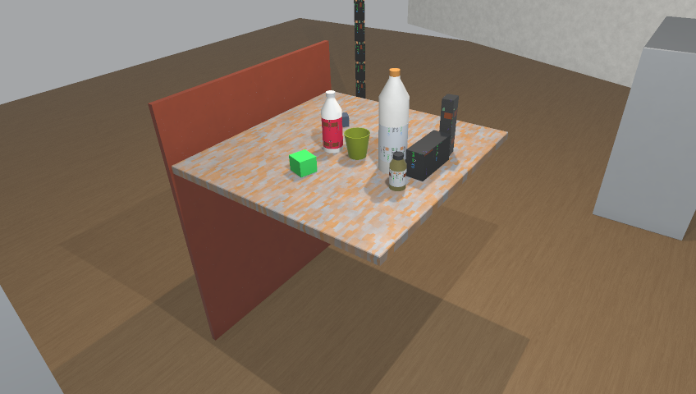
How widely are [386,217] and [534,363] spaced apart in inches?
41.01

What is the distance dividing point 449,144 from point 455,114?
9.6 centimetres

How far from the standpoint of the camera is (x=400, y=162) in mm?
1306

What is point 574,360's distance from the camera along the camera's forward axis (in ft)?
5.983

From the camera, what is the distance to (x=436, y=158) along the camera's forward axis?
1414 millimetres

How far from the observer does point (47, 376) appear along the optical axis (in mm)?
1024

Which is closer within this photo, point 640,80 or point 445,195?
point 445,195

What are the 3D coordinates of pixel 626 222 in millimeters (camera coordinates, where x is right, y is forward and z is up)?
(1522, 2545, -137)

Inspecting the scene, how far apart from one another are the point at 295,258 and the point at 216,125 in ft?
2.846

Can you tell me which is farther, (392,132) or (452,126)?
(452,126)

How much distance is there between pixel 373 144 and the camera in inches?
63.19

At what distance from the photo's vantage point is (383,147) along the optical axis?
4.574 ft

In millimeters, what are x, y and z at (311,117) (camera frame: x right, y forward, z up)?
(-143, 1821, 310)

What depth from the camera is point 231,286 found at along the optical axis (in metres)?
1.937

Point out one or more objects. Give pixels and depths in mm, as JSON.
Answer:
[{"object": "box", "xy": [428, 155], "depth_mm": 1360}, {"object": "bottle", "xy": [397, 172], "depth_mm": 1313}, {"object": "cup", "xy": [357, 144], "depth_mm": 1477}]

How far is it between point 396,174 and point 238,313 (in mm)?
1104

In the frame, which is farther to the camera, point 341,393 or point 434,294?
point 434,294

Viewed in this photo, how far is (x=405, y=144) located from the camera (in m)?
1.392
